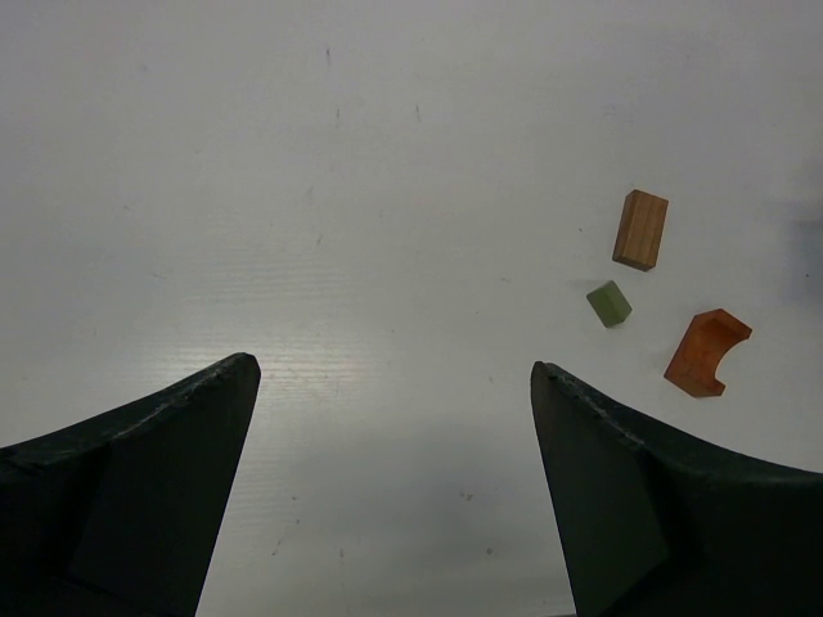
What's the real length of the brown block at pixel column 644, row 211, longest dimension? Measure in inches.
2.4
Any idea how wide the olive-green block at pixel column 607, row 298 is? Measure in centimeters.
2.5
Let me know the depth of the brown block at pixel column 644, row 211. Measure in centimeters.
39.7
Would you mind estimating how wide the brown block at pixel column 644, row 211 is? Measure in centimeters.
3.2
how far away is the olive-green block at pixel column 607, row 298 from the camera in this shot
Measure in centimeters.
38.4
